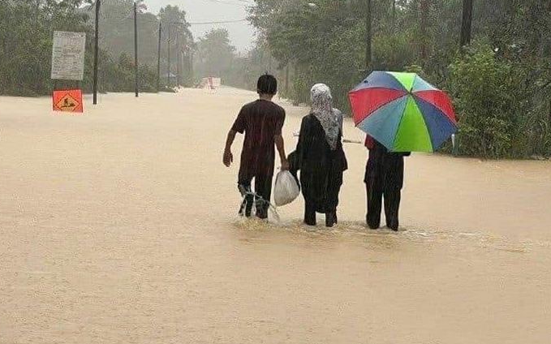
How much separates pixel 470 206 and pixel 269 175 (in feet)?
15.2

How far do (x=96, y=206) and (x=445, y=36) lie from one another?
30.2 meters

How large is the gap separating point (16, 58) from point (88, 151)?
4009 centimetres

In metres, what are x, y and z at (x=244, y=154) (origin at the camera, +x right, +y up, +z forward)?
(-0.31, 0.18, 9.34)

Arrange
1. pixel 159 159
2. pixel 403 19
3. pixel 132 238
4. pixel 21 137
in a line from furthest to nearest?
pixel 403 19 > pixel 21 137 > pixel 159 159 > pixel 132 238

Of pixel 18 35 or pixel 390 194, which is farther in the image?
pixel 18 35

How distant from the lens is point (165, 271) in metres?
7.43

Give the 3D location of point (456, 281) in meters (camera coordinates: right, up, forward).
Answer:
(1.49, -0.90, 7.61)

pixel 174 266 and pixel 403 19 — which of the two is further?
pixel 403 19

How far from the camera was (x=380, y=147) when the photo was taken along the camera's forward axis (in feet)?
31.5

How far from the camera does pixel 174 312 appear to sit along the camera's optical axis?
19.8 feet

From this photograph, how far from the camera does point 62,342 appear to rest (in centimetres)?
521

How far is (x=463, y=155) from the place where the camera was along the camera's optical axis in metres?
21.6

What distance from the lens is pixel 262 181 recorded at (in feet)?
30.8

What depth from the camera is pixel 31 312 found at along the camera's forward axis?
5853 millimetres

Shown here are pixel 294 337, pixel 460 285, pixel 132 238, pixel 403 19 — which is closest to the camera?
pixel 294 337

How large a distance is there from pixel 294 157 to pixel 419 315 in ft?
11.6

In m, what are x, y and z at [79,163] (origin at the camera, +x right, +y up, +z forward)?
(-3.44, 0.15, 16.36)

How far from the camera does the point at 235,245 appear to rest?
8724mm

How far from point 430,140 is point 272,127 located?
1661mm

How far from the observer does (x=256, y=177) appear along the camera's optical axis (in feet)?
30.8

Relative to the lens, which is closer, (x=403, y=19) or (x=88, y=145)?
(x=88, y=145)

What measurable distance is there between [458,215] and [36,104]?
36.0 m
